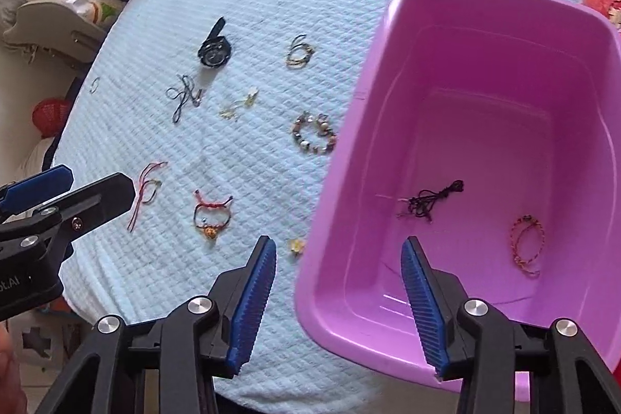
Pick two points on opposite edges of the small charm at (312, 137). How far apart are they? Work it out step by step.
Real size ≈ 5.5 cm
Edges: (311, 152), (315, 116)
Apparent size = √((315 − 311)² + (152 − 116)²) = 36 px
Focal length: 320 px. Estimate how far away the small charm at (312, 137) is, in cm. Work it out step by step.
Depth = focal length × real size / apparent size = 320 × 5.5 / 36 = 48.9 cm
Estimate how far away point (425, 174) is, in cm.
39.4
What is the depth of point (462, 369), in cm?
6.4
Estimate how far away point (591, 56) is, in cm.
24.4
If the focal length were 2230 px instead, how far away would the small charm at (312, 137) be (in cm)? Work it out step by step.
Depth = focal length × real size / apparent size = 2230 × 5.5 / 36 = 340.7 cm
